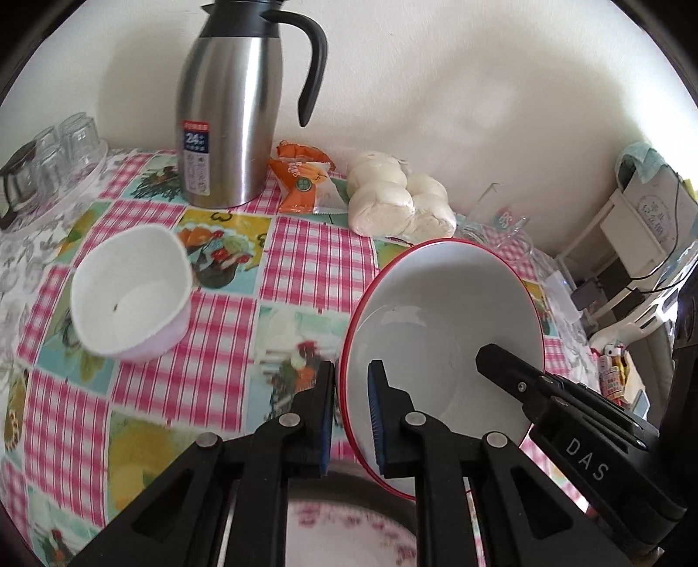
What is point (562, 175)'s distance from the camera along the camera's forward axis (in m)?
0.40

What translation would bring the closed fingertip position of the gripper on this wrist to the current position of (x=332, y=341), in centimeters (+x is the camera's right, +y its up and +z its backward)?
(-1.4, -0.4, -11.8)

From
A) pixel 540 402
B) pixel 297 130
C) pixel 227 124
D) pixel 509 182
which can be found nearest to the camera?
pixel 540 402

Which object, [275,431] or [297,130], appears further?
[297,130]

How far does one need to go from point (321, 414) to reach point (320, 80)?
0.28 m

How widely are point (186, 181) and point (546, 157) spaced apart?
626 mm

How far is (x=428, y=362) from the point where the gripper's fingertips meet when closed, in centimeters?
5.6

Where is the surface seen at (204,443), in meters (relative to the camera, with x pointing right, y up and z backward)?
(-0.042, -0.042, -0.063)

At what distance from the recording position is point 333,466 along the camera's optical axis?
0.14m

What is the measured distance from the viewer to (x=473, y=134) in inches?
14.34

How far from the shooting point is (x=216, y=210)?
0.963ft

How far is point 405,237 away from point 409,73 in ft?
0.87

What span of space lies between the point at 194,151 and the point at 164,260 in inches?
5.16

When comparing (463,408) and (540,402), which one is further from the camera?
(463,408)

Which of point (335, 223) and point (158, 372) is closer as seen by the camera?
point (158, 372)

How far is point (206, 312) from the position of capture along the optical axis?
22.4 centimetres

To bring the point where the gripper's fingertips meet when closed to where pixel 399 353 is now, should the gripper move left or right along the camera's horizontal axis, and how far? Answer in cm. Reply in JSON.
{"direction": "right", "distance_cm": 3.0}

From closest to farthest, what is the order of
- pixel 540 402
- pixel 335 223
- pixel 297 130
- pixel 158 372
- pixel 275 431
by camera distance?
pixel 275 431
pixel 540 402
pixel 158 372
pixel 335 223
pixel 297 130

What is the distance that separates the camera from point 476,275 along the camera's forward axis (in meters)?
0.14

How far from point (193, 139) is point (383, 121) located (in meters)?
0.29

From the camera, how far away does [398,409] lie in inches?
3.33

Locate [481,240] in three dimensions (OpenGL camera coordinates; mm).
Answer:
(220, 98, -395)

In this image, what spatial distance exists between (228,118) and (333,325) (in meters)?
0.24

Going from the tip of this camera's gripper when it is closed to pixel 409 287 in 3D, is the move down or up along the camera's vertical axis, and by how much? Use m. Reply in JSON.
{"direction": "up", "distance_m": 0.042}

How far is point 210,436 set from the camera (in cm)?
6.6

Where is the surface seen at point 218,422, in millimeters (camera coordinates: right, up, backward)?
(-103, -97, -179)

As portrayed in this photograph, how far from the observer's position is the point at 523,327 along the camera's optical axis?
0.414ft
